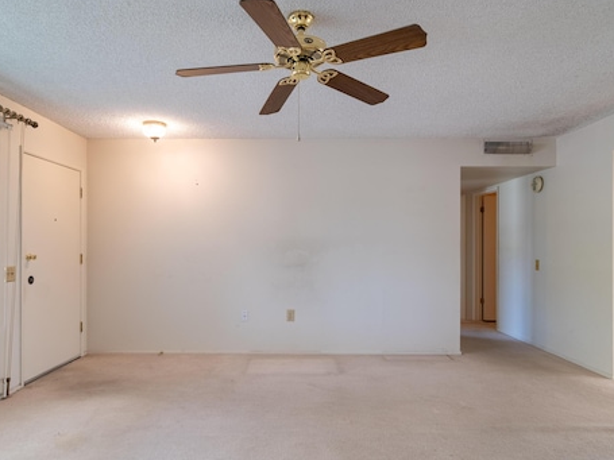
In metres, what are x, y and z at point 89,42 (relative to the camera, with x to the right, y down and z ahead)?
(-1.27, -1.10, 2.19)

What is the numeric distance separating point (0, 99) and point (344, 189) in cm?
321

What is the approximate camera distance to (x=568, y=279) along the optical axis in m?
3.91

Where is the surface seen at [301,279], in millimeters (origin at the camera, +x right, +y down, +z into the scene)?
(-60, 577, 4207)

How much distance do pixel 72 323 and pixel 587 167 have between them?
5.55 m

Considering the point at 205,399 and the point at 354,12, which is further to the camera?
the point at 205,399

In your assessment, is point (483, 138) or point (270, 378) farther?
point (483, 138)

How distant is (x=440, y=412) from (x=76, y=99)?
3756 mm

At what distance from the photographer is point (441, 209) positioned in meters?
4.22

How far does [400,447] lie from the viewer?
2181 mm

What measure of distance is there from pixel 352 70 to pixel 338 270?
2.28 m

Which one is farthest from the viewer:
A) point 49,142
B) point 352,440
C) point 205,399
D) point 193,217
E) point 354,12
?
point 193,217

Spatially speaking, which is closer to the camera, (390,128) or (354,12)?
(354,12)

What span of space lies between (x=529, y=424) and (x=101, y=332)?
13.7 feet

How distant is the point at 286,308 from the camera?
418 centimetres

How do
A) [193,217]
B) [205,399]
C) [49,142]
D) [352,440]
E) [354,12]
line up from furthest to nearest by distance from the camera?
[193,217] > [49,142] > [205,399] > [352,440] > [354,12]

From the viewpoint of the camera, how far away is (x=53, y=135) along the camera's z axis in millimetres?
3612

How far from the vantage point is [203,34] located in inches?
82.6

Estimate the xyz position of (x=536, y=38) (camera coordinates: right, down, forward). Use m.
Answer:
(1.31, -1.09, 2.14)

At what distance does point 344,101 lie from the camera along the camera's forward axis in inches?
121

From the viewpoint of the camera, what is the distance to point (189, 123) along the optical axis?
12.1 feet

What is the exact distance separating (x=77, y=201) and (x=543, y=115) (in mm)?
4758

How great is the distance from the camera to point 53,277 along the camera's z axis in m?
3.59
